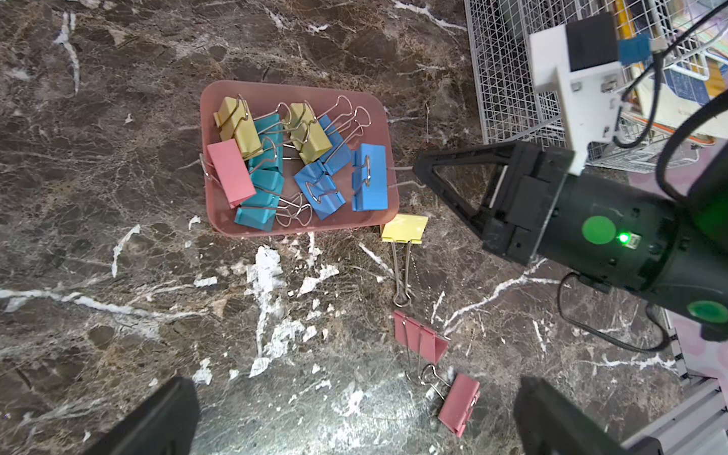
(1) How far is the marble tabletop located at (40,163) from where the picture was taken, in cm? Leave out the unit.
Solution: 25.8
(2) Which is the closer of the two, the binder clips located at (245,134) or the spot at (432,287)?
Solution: binder clips located at (245,134)
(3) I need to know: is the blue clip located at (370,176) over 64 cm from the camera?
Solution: No
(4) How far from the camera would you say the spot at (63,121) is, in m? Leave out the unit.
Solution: 0.268
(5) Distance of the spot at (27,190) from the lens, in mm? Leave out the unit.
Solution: 253
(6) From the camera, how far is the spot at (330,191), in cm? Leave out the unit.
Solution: 34.3
